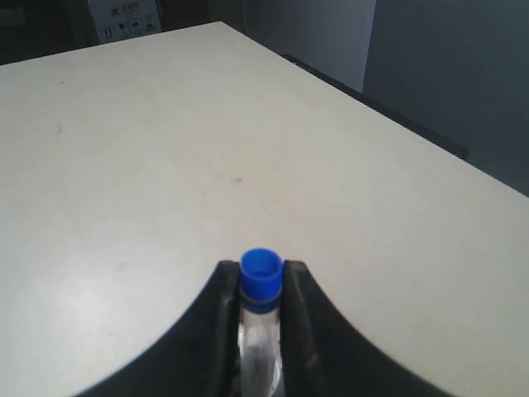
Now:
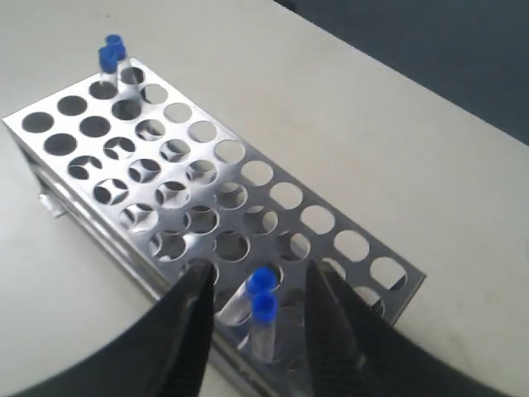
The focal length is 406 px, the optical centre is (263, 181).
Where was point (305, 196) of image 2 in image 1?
out of view
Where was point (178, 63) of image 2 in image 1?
[322, 262]
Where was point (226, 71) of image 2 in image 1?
[402, 286]
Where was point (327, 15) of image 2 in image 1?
[514, 165]
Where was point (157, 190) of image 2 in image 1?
out of view
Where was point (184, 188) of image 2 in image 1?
out of view
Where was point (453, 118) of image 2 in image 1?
out of view
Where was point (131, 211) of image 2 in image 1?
out of view
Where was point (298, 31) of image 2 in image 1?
[518, 219]
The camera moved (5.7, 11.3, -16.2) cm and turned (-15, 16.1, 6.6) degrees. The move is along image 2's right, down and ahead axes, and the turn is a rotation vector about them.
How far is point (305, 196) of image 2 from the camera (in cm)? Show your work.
Same point in image 1: out of view, so can't triangulate
Depth ≈ 26.7 cm
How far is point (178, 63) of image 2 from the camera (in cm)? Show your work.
Same point in image 1: (322, 262)
Lens distortion: small
Without the rotation = (322, 262) rotated by (15, -16.1, -6.6) degrees = (209, 154)
Shift in y = 154 − 63 = 91 px
Pixels from centre = 154 − 181 = -27 px
Depth = (focal length × move down − pixels from centre × move ahead) ÷ shift = (406 × 11.3 − (-27) × (-16.2)) ÷ 91 = (4587.8 − 437.4) ÷ 91 = 4150.4 ÷ 91 = 45.6 cm
